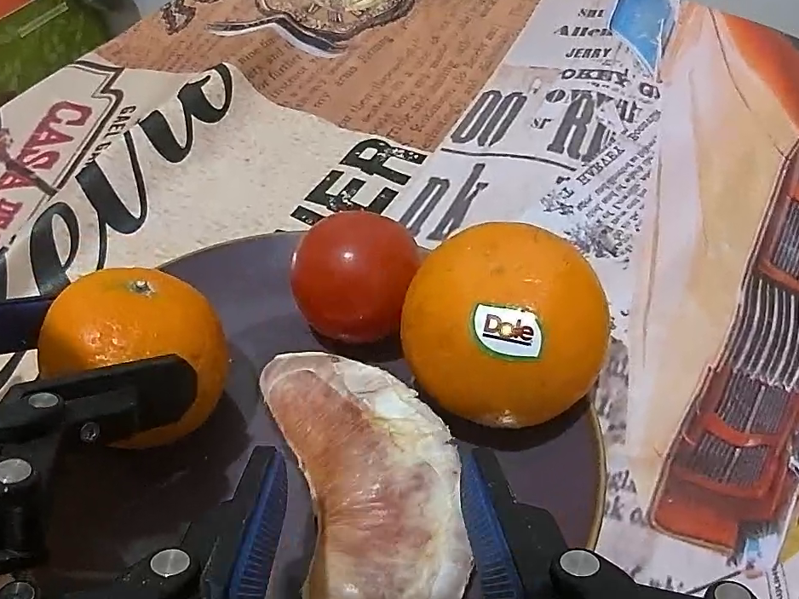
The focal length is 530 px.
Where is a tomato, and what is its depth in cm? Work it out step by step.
Pixel: (353, 266)
Opposite edges: (330, 338), (371, 212)
Size in pixels = sqrt((371 - 330)^2 + (338 - 212)^2) = 133 px
Physical size ≈ 4.7 cm
Distance = focal length * physical size / size in pixels = 530 * 4.7 / 133 = 18.7 cm
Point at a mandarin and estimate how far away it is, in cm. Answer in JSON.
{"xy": [504, 335], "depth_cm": 13.8}
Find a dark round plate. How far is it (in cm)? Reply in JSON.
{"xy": [121, 503], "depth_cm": 15.3}
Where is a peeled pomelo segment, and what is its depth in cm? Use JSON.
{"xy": [391, 566], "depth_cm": 12.5}
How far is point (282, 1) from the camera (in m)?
0.345
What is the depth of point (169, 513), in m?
0.153
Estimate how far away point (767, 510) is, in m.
0.134
